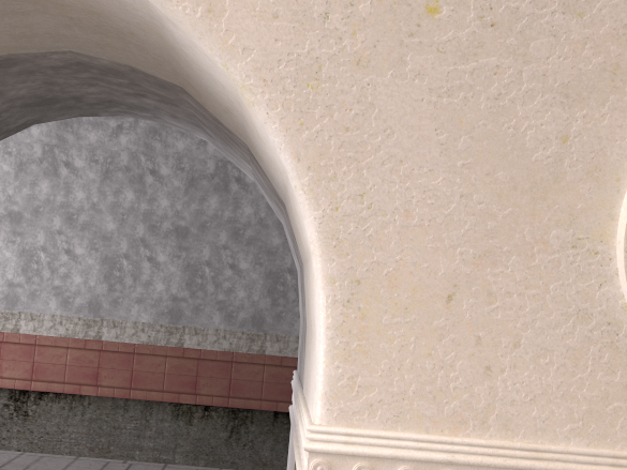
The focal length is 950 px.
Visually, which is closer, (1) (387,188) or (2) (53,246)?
(1) (387,188)

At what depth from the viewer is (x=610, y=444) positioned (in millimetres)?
3569

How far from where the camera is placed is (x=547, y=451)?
140 inches

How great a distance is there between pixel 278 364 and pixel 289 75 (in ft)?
28.3

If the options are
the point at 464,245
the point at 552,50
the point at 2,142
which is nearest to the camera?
the point at 552,50

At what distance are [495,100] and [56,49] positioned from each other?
252cm

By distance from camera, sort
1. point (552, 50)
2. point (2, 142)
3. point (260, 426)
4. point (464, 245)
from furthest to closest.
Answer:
1. point (260, 426)
2. point (2, 142)
3. point (464, 245)
4. point (552, 50)

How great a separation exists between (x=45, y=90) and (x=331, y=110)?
2.93 meters

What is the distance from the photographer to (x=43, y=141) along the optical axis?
10861 millimetres

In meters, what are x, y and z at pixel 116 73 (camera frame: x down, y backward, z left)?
(-0.89, -5.19, 1.08)

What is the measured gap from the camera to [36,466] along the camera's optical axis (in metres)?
8.45

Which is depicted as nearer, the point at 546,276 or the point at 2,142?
the point at 546,276

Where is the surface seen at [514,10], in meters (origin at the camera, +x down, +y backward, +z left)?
(-0.76, -3.21, -0.68)

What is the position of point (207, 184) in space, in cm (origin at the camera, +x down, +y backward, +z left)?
(-59, -1116, 125)

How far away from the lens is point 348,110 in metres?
3.36

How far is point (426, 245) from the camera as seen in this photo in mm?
3491

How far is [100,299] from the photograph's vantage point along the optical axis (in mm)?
11583

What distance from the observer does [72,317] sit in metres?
11.6

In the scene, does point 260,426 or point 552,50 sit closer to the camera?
point 552,50

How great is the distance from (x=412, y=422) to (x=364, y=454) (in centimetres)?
21

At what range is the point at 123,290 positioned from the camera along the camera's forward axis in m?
11.6

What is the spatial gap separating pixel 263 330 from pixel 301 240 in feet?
24.7

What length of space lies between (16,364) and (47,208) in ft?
6.40
